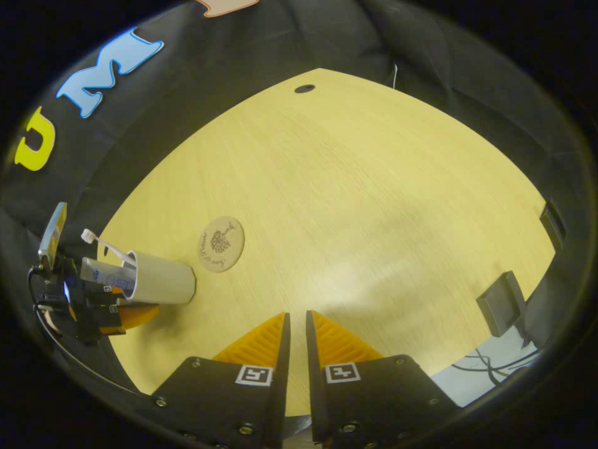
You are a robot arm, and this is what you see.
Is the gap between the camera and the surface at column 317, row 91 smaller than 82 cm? Yep
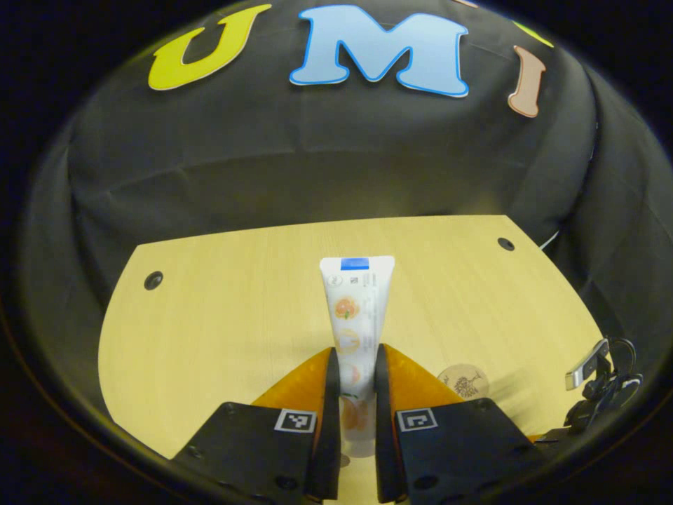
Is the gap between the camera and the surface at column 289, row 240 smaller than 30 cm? Nope
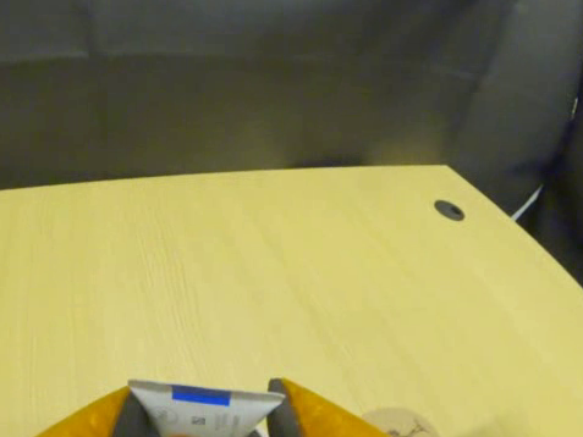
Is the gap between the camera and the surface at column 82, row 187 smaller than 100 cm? Yep
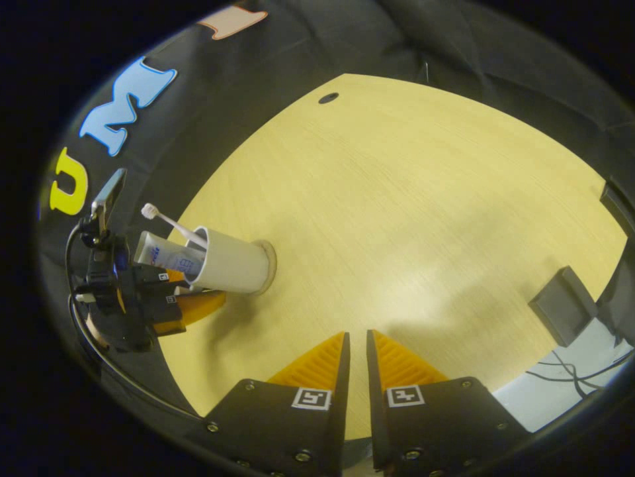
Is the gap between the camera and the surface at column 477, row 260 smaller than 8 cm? Nope
